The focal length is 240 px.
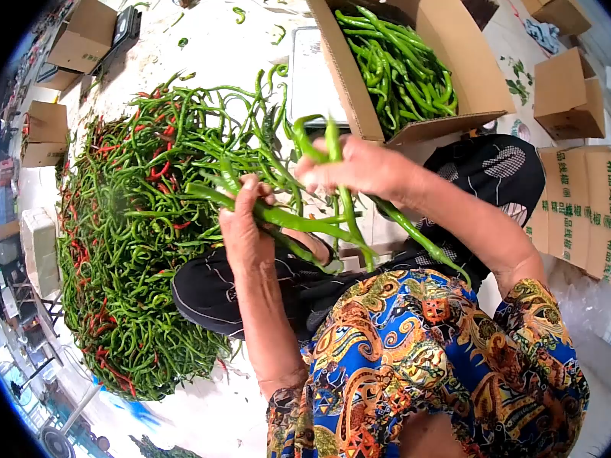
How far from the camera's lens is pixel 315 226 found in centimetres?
31.7

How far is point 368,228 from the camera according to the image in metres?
0.675

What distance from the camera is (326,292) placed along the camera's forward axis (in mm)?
382

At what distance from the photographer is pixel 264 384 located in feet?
1.009

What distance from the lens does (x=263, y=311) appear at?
0.302 m

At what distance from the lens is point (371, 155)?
227mm

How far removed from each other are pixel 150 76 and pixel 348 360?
1.054 metres

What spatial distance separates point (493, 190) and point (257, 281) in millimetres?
372

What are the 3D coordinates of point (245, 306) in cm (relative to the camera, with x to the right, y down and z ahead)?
(-8.2, 10.2, 29.5)

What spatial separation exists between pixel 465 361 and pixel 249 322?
0.902 ft

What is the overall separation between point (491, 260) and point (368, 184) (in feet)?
0.642

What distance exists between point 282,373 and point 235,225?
23.4 centimetres

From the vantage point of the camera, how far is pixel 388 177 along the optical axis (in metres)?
0.223

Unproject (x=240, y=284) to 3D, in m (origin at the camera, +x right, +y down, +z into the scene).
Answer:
(-0.084, 0.070, 0.288)

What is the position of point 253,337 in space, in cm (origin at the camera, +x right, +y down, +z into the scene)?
(-7.7, 15.6, 30.7)

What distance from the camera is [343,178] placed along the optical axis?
0.790ft

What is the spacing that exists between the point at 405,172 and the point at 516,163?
0.199m

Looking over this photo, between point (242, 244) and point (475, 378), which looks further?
point (242, 244)

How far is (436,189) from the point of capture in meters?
0.215
